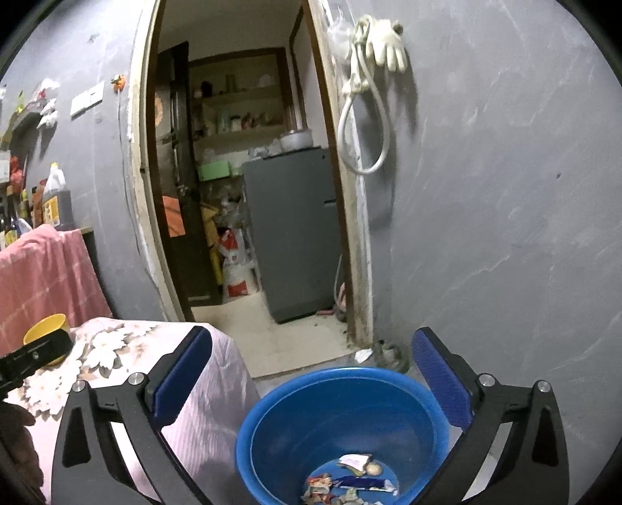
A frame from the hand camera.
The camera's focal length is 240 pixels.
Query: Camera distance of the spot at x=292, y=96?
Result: 65.1 in
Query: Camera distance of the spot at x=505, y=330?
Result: 14.9 in
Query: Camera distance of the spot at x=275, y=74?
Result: 64.4 in
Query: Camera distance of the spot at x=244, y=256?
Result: 65.3 in
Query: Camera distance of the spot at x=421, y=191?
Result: 23.9 in
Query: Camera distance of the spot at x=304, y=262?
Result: 46.9 in
